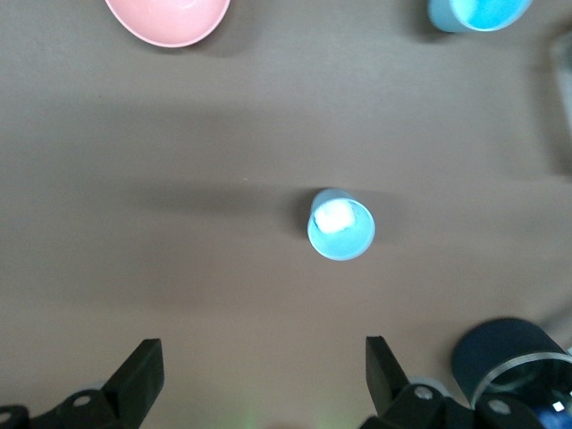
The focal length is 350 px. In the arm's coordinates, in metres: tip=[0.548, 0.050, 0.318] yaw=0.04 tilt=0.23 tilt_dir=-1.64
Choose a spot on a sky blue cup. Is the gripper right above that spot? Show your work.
Sky blue cup: pixel (451, 15)
Where the gripper would land: (283, 179)
Offset right in the picture: about 0.176 m
Offset up in the picture: about 0.182 m
Picture right, in the arm's axes = (cos(yaw), sin(yaw)) = (cos(0.04), sin(0.04)) = (0.999, 0.040)
Picture up, in the arm's axes = (-sin(yaw), cos(yaw)) = (-0.040, 0.999)
Move = offset right * picture right + offset up * picture up = 0.176 * (0.999, 0.040) + 0.182 * (-0.040, 0.999) = (0.169, 0.189) m
Goal = tip + move = (0.548, 0.050) + (0.169, 0.189) = (0.717, 0.239) m
Distance to move = sqrt(0.169^2 + 0.189^2) = 0.254 m
Lined up (within 0.02 m)? 0.254 >= 0.02, so no
